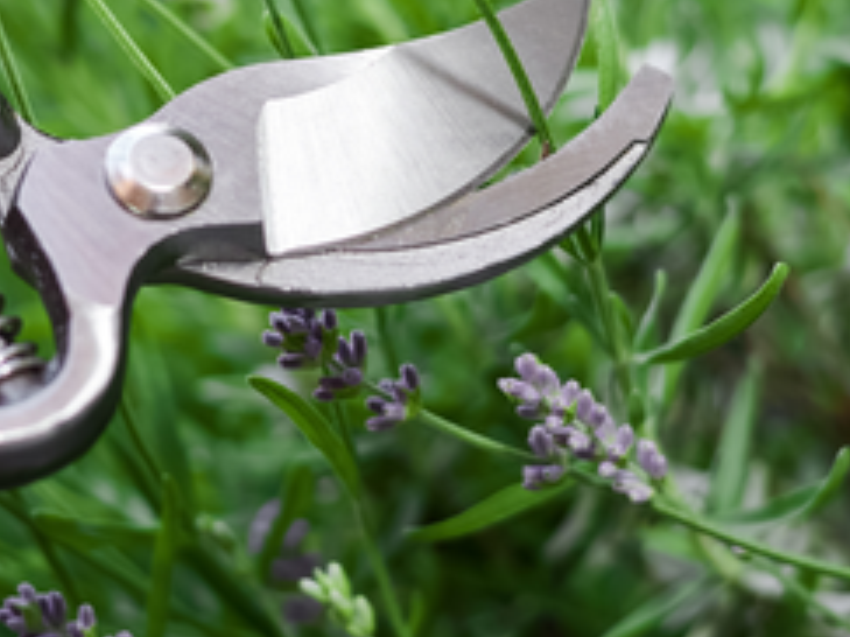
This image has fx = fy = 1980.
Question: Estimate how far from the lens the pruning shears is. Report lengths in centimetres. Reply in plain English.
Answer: The distance between the lens and the pruning shears is 25.2 cm.

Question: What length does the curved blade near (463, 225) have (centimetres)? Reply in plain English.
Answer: Lengthwise, the curved blade near (463, 225) comes in at around 6.6 cm.

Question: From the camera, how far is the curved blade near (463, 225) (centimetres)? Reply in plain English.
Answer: Measured from the camera, the curved blade near (463, 225) is 25.5 cm away.

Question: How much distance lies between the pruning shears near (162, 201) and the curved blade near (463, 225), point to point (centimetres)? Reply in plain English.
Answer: The distance separating the pruning shears near (162, 201) and the curved blade near (463, 225) is roughly 3.9 cm.

